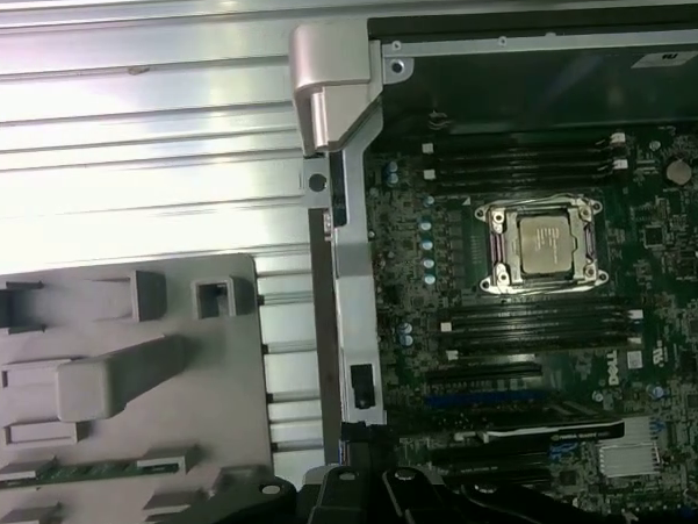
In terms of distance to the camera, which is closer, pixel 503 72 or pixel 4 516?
pixel 503 72

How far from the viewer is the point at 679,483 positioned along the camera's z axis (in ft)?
1.182

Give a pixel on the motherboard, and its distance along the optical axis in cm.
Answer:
(433,263), 35.3 cm

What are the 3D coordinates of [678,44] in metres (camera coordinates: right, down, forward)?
(0.162, -0.106, 0.228)

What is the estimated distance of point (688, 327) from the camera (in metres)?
0.366

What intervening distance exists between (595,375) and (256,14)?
1.319ft

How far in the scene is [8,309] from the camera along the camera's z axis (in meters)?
0.352

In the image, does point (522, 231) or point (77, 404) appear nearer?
point (77, 404)

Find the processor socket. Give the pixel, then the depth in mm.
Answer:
(544, 244), 358 mm

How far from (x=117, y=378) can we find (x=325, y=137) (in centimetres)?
16.1

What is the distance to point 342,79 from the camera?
8.36 inches

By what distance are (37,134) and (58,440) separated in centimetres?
24.6

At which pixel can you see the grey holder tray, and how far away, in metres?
(202,414), 0.358 metres

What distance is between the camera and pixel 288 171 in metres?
0.377

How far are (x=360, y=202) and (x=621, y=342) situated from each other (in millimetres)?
260

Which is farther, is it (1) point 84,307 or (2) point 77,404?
(1) point 84,307

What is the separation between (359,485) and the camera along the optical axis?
0.103 meters

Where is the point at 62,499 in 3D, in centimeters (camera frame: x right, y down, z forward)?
(-22.5, 18.6, 34.9)

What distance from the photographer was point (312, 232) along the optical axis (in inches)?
14.07

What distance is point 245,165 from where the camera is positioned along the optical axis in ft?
1.233
